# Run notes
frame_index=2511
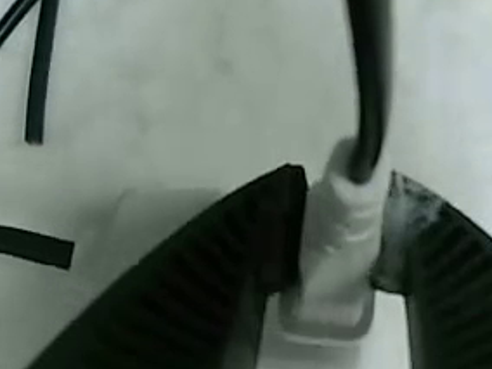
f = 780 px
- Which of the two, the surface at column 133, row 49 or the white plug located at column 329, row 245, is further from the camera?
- the surface at column 133, row 49
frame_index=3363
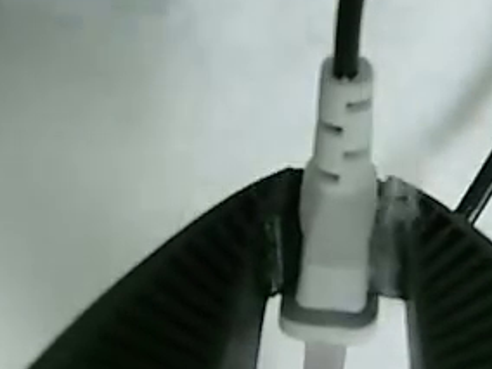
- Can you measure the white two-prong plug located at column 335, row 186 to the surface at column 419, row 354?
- 3.3 centimetres
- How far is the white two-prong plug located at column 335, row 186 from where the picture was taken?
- 12.2 centimetres
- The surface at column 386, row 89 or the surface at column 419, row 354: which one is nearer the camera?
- the surface at column 419, row 354
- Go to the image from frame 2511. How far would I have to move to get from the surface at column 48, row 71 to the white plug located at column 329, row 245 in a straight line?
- 7.0 centimetres
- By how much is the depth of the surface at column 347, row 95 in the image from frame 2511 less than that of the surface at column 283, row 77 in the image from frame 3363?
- 2.7 centimetres
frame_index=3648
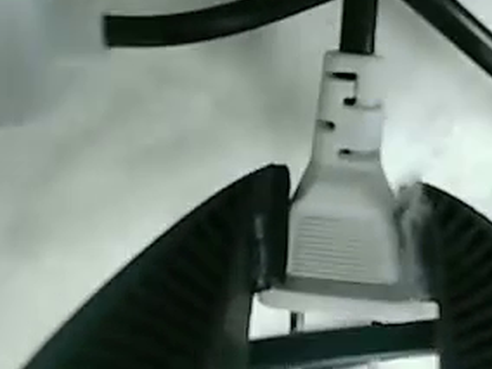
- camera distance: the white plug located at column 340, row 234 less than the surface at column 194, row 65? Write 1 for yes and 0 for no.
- 1
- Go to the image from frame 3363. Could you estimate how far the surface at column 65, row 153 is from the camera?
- 20.0 centimetres
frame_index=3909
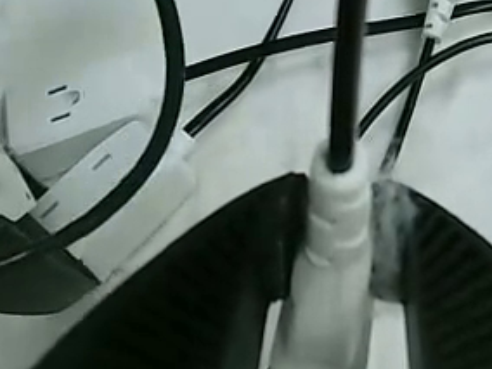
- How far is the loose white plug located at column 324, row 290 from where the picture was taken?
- 12.4 centimetres
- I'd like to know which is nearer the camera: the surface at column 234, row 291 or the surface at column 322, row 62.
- the surface at column 234, row 291
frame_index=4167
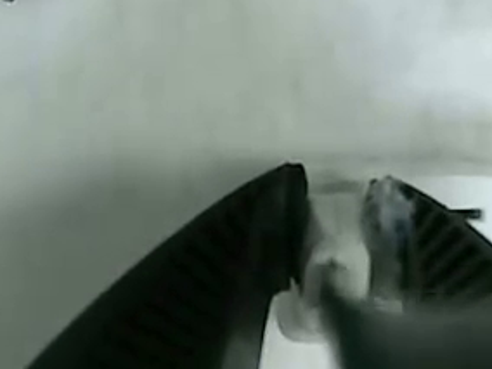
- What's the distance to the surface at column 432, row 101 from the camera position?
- 15.1 centimetres
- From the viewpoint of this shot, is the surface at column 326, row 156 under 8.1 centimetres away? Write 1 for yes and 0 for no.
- 0
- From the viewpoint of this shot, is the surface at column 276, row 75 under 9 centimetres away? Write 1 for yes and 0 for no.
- 0
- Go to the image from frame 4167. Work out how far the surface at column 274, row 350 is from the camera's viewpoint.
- 14.5 centimetres
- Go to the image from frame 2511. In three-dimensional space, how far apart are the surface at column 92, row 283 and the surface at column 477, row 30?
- 8.7 centimetres
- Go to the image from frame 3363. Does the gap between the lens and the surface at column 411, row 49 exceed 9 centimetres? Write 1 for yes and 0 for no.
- 1
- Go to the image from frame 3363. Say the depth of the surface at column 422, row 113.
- 17.6 centimetres
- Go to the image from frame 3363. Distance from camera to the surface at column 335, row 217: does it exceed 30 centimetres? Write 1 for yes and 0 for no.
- 0
